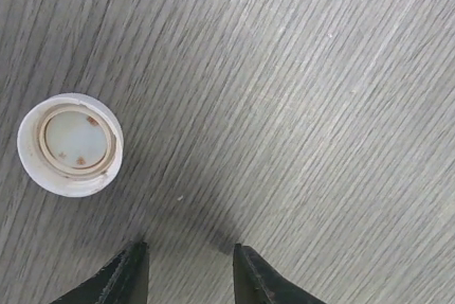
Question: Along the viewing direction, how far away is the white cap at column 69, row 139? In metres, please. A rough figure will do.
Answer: 0.13 m

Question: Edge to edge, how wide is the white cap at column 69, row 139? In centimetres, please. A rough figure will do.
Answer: 3 cm

